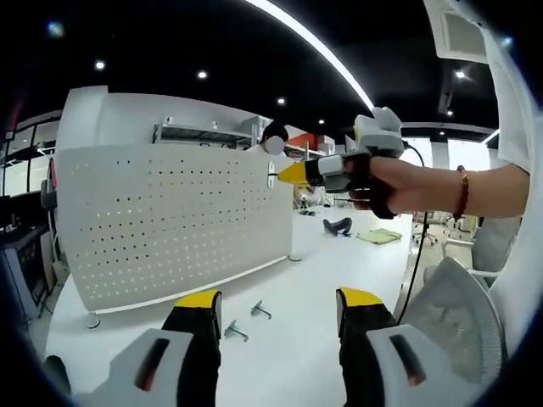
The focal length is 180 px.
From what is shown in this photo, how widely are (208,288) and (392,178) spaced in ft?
1.59

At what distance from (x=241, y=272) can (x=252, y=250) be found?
3.07 inches

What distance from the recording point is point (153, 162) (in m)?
0.31

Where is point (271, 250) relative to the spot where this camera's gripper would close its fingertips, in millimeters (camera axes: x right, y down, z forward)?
(-11, 98, 483)

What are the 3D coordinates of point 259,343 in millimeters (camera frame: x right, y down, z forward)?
(-30, 245, 254)

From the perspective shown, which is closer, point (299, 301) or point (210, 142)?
point (299, 301)

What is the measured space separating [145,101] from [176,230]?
2908 mm

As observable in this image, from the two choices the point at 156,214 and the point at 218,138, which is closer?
the point at 156,214

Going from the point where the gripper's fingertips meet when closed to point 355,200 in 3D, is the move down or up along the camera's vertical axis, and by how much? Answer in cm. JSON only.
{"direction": "up", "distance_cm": 6.1}

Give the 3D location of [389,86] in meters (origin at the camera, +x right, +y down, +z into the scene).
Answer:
(2.177, -2.337, 2.336)

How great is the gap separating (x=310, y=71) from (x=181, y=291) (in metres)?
3.37

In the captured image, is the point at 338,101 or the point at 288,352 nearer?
the point at 288,352

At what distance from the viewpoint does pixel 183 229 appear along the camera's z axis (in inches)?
15.03

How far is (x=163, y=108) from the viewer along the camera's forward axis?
2.13 metres

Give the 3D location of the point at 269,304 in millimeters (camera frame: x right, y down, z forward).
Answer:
(-15, 228, 377)

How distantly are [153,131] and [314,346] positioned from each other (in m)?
3.00

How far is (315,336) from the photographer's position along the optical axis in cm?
26.9

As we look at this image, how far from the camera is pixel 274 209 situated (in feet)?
1.96

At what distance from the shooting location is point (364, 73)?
217.2 centimetres

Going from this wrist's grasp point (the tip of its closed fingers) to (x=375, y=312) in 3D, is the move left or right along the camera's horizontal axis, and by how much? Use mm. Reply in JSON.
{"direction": "right", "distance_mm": 56}

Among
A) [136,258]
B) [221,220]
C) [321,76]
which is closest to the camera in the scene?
[136,258]

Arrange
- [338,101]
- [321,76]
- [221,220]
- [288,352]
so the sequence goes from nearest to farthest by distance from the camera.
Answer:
[288,352] < [221,220] < [321,76] < [338,101]

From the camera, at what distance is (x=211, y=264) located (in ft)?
1.45

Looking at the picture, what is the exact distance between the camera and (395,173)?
0.584 ft

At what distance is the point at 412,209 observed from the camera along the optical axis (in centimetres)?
17.3

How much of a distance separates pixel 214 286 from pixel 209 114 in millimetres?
3187

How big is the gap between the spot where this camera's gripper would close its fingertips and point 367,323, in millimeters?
76
